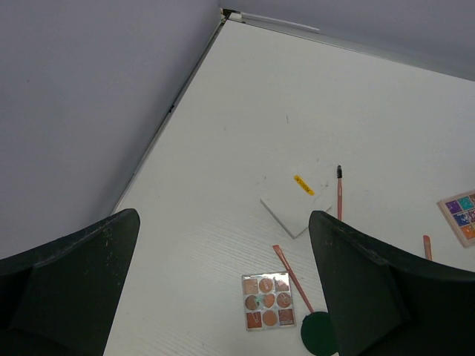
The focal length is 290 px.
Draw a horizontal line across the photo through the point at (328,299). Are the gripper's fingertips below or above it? above
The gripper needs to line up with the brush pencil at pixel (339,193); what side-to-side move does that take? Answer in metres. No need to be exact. right 0.16
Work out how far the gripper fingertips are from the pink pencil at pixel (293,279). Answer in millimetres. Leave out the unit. 283
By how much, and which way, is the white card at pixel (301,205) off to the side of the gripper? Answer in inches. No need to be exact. right 4
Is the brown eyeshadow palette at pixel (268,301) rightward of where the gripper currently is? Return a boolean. true
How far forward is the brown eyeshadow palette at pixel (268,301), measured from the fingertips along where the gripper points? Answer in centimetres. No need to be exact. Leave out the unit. 4
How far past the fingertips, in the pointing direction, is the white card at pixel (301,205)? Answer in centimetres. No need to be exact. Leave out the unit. 16
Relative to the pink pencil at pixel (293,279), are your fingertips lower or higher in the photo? higher
